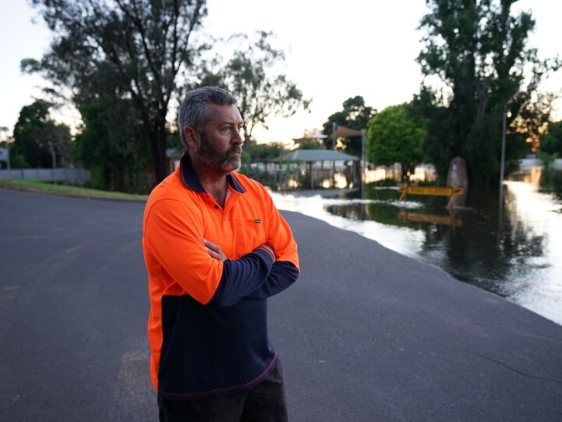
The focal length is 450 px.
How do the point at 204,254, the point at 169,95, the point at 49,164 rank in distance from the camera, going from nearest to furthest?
the point at 204,254
the point at 169,95
the point at 49,164

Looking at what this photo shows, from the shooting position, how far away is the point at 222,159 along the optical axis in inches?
74.9

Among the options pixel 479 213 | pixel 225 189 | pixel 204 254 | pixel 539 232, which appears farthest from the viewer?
pixel 479 213

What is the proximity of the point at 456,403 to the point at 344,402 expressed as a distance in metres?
0.86

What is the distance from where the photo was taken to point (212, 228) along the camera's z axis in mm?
1849

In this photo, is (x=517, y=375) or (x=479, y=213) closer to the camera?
(x=517, y=375)

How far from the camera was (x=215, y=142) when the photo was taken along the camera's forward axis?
6.15 ft

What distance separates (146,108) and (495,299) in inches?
892

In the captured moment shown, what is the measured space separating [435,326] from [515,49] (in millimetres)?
35660

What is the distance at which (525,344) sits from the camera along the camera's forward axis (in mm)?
4605

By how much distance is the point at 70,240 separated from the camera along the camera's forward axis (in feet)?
30.9

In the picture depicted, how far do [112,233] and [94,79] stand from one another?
16201 millimetres

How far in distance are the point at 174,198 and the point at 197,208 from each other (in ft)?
0.34

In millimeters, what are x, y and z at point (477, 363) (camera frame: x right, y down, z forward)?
(1803, 1396, 4137)

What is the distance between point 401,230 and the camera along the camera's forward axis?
1318cm

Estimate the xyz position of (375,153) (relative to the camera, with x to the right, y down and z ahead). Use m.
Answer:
(12.50, -7.53, 59.75)

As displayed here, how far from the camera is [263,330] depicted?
6.47 ft

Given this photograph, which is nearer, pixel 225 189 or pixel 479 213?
pixel 225 189

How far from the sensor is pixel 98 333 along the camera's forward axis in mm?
4670

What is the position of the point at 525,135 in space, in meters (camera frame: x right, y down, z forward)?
(20.63, -6.38, 38.40)

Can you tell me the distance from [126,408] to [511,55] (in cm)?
3820

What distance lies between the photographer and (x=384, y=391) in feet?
11.8

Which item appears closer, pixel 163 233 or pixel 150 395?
pixel 163 233
